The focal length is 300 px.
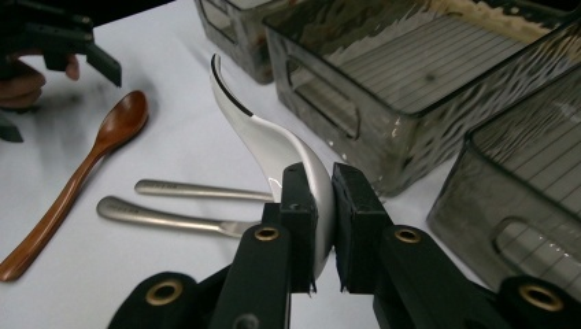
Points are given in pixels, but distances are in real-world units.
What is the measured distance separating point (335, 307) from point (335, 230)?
0.098 m

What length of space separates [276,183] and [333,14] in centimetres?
20.7

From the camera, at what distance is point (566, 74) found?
156mm

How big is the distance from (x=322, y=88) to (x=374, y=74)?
4.66 inches

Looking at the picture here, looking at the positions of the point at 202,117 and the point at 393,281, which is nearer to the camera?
the point at 393,281

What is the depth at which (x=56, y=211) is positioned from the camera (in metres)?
0.223

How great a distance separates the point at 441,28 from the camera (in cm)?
33.7

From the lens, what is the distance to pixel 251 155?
0.805 feet

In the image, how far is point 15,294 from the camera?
193 millimetres

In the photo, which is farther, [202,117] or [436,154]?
[202,117]

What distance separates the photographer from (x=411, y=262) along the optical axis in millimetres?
59

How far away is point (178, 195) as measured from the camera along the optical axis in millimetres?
225

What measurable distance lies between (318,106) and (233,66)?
0.160 m

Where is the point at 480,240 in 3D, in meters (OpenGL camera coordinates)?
(0.097, -0.039, -0.151)

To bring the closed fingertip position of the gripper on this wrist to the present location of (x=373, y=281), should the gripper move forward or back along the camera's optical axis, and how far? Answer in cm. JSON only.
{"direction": "back", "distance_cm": 3.8}

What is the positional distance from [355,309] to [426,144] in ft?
0.337

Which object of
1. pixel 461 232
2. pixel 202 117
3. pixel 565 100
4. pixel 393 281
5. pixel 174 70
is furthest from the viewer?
pixel 174 70

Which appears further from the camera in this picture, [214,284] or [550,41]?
[550,41]

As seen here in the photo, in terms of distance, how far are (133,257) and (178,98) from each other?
17.3cm

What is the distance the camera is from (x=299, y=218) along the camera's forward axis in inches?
2.84

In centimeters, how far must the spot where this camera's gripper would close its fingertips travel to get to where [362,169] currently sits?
10.7

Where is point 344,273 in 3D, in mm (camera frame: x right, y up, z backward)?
(14, -28, -78)

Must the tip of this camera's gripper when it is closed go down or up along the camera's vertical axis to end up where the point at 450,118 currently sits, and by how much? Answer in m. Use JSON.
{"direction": "up", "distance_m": 0.033}

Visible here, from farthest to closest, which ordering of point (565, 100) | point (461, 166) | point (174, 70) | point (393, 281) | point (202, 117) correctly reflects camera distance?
point (174, 70) → point (202, 117) → point (565, 100) → point (461, 166) → point (393, 281)

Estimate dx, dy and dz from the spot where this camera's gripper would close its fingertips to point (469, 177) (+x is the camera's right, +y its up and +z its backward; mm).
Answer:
(75, 0, -26)

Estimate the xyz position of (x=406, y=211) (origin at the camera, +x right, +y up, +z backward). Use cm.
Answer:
(7.7, -3.2, -19.8)

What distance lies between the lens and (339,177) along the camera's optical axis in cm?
9.3
